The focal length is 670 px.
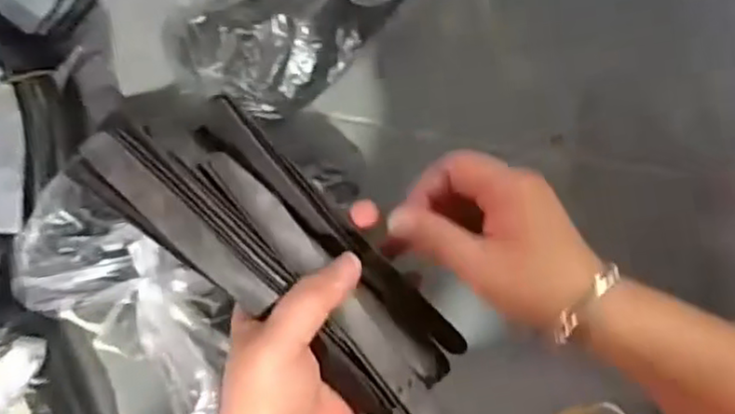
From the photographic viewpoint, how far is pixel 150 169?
33.5 centimetres

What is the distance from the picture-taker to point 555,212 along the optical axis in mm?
348

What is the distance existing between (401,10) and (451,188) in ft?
0.747

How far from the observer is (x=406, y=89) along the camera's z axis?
21.14 inches

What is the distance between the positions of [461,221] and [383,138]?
209 millimetres

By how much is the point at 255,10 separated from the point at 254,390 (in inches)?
10.12

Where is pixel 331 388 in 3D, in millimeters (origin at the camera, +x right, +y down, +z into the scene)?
(-14, 89, 355)

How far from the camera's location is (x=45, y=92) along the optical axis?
50.6 centimetres

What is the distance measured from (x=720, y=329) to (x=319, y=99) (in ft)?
1.129

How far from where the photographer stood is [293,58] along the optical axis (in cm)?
49.4

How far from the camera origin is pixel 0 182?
19.14 inches

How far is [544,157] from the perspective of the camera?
20.40 inches

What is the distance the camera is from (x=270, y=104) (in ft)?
1.691

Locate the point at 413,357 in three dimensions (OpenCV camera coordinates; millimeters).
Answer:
(28, 78, 365)

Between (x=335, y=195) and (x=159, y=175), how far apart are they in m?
0.195

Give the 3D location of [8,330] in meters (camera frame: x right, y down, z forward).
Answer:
(-0.240, 0.082, 0.546)

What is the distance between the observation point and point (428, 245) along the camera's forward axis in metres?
0.348

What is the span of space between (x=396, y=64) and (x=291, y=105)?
0.286 feet
